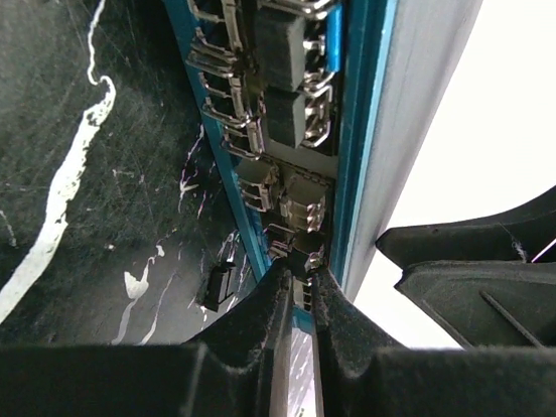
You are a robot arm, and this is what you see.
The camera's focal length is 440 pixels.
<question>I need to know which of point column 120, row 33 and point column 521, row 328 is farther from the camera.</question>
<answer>point column 521, row 328</answer>
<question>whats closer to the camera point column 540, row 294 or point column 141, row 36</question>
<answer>point column 141, row 36</answer>
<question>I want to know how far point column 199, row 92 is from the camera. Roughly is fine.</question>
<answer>10 centimeters</answer>
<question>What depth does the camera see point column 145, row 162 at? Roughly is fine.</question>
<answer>10 centimeters</answer>
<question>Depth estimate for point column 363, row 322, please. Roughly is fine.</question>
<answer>9 centimeters</answer>
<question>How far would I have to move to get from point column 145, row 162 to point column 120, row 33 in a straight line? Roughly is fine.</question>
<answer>3 centimeters</answer>
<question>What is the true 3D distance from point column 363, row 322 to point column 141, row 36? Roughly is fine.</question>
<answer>7 centimeters</answer>
